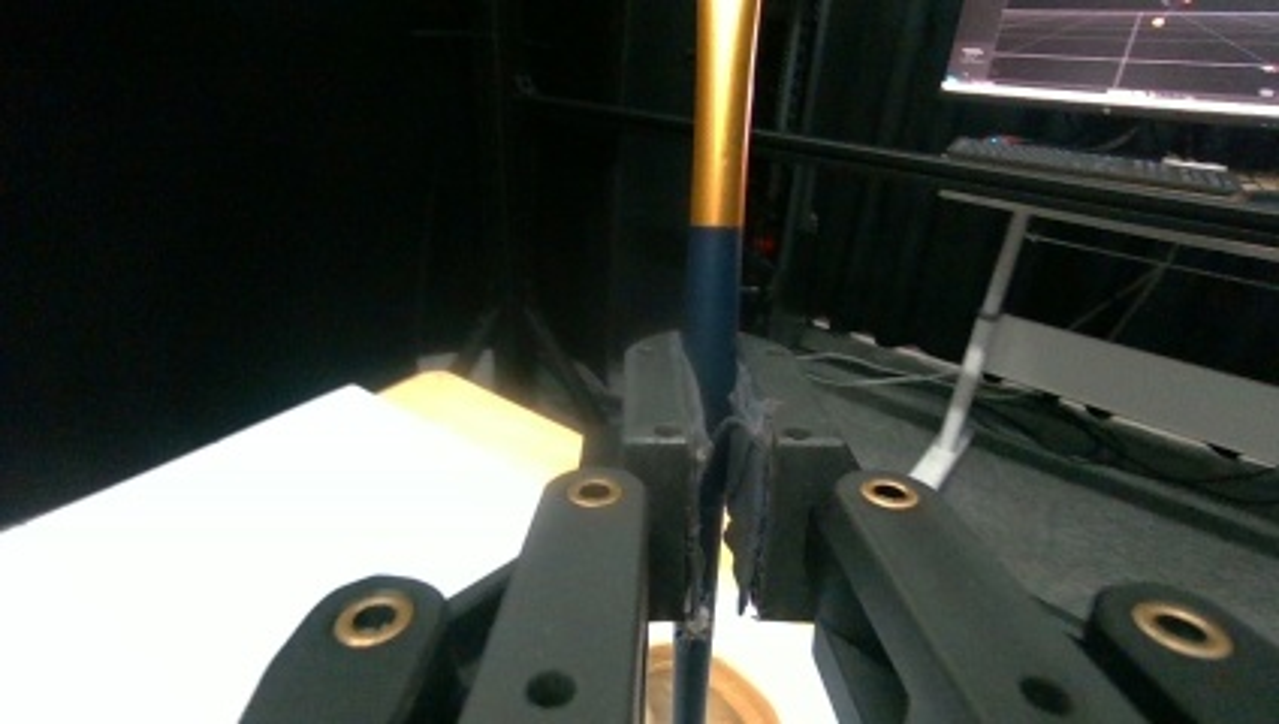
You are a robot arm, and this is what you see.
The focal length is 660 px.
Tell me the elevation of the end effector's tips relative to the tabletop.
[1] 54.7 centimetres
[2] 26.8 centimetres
2

